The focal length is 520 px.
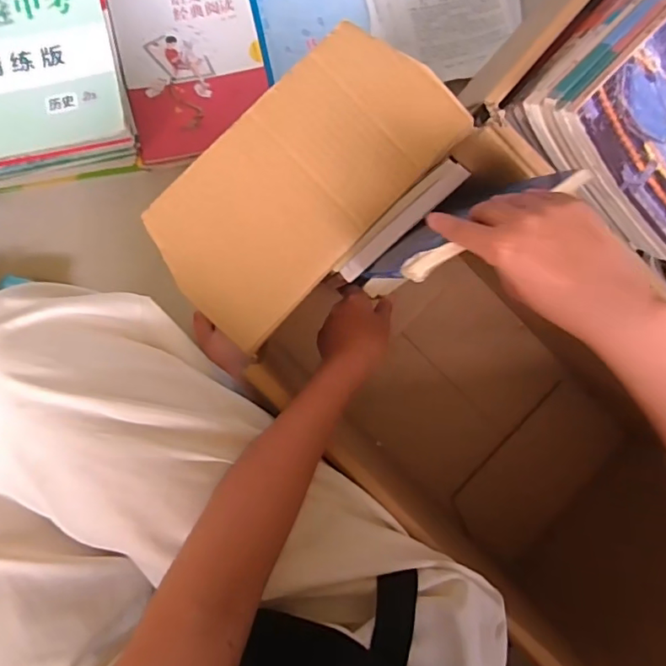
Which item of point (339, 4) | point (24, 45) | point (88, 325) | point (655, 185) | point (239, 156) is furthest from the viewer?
point (339, 4)

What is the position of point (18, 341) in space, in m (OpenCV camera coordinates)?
(-0.200, 0.003, 0.330)

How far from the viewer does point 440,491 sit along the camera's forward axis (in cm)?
80.6

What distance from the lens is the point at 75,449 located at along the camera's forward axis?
1.113 feet

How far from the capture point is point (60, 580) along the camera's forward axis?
38.8 centimetres

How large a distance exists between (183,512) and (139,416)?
0.237 feet

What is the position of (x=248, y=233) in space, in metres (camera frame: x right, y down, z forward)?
(-0.071, -0.085, 0.423)

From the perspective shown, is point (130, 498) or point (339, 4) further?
point (339, 4)

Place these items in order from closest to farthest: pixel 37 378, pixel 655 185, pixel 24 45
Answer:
pixel 37 378
pixel 655 185
pixel 24 45

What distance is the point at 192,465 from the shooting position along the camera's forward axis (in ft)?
1.22

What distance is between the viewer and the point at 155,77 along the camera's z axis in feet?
2.19

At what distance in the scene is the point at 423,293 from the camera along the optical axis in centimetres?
77.7

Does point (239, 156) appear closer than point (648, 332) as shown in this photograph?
No

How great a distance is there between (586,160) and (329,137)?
22.7 centimetres

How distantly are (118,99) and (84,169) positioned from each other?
0.370 ft

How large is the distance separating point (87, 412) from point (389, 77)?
1.149ft

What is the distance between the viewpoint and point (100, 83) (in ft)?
1.86

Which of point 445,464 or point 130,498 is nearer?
point 130,498

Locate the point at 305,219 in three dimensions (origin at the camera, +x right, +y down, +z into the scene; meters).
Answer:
(-0.023, -0.097, 0.424)

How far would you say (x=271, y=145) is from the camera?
413 millimetres

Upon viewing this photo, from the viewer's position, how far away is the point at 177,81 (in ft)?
2.20

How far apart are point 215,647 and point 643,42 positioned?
0.53 metres

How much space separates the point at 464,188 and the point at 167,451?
0.38m
